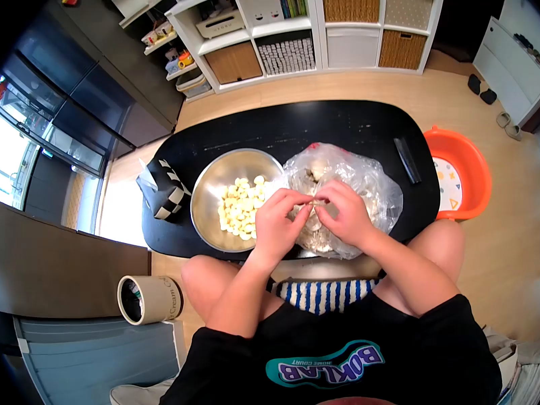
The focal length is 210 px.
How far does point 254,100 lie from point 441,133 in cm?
111.5

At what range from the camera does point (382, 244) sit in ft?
1.026

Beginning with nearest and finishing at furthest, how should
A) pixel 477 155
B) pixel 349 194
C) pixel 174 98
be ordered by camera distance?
pixel 349 194, pixel 477 155, pixel 174 98

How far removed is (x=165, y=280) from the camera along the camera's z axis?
904 millimetres

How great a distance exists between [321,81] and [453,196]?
103.6 cm

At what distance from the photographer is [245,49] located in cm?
102.4

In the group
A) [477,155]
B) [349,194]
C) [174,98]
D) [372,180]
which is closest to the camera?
[349,194]

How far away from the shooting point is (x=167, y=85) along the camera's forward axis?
45.02 inches

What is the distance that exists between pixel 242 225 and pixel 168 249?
26.5 cm

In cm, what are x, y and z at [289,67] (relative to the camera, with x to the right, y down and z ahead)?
(11.0, -88.4, 113.9)

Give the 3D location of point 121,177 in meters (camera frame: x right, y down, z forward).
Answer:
(-1.213, -0.210, 1.368)

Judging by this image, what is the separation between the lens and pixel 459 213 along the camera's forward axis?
49.0cm

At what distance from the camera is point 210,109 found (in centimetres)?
134.4

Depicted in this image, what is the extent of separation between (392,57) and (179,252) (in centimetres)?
160.2

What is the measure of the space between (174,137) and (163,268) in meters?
0.760

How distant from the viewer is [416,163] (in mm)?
459

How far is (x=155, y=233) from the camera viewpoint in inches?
23.89

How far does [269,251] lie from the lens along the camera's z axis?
33.1 centimetres

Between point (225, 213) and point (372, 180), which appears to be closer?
point (372, 180)

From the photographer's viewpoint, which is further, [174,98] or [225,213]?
[174,98]

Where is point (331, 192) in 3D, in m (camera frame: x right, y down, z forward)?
(0.100, -0.016, 0.327)

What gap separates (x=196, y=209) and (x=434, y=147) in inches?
35.77
